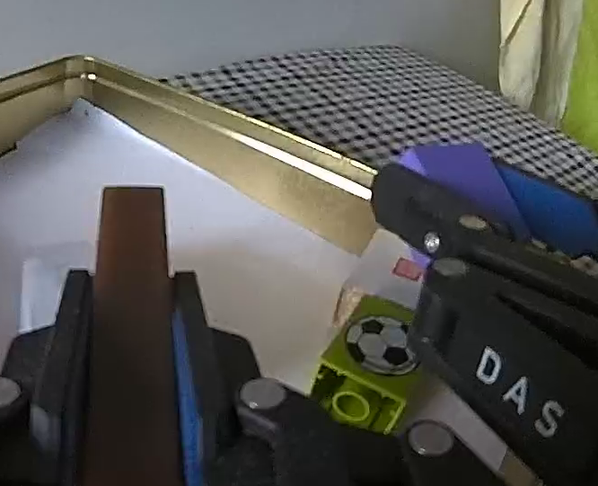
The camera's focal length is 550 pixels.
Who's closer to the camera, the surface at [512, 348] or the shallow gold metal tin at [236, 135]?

The surface at [512, 348], by the look of it.

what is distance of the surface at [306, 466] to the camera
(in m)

Maybe 0.070 m.

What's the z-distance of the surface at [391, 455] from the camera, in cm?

About 8.0 cm from the camera.

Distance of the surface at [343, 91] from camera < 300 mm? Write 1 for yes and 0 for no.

0

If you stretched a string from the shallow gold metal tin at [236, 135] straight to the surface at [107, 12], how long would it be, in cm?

roughly 16.7 cm

